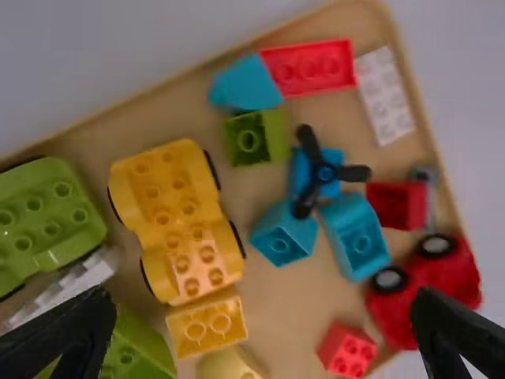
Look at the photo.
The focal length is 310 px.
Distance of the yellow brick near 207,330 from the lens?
19.9 cm.
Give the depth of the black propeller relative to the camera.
20.1 cm.
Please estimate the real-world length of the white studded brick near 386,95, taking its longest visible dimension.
6.6 cm.
